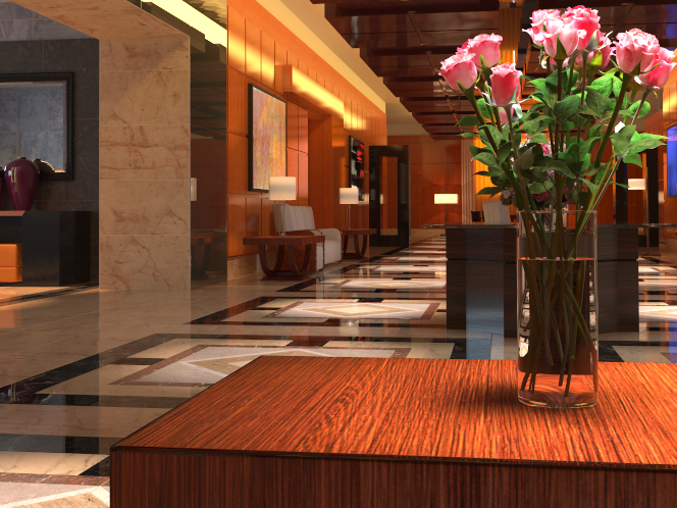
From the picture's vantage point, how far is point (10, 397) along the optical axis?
416 cm

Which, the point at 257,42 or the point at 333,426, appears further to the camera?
the point at 257,42

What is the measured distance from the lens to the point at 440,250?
19.8m

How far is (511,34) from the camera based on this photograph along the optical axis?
1662 centimetres

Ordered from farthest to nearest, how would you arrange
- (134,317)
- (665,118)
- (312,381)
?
(665,118) → (134,317) → (312,381)

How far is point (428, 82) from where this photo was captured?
55.0 feet

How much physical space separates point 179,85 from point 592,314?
8.88m

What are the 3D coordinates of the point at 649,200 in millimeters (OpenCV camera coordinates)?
(7353, -1261, 21094)

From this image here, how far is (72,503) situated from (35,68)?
9.50 metres

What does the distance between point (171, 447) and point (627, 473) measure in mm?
541

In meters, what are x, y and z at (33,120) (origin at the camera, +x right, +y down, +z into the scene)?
(-3.76, -1.64, 11.15)

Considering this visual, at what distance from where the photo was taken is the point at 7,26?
1121 centimetres

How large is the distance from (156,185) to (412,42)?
4.84 metres

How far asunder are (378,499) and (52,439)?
2576mm

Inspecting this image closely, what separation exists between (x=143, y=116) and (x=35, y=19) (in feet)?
8.29

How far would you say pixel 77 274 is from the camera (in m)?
10.8

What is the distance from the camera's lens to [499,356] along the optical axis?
5.18 metres

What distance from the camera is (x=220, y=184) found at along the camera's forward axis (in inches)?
425

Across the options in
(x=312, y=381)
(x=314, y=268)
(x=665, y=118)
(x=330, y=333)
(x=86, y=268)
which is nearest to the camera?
(x=312, y=381)

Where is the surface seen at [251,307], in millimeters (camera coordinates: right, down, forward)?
(-762, 465, 7981)

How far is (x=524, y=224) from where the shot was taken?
1.33 metres

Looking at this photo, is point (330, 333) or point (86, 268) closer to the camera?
point (330, 333)

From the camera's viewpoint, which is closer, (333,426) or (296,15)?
(333,426)
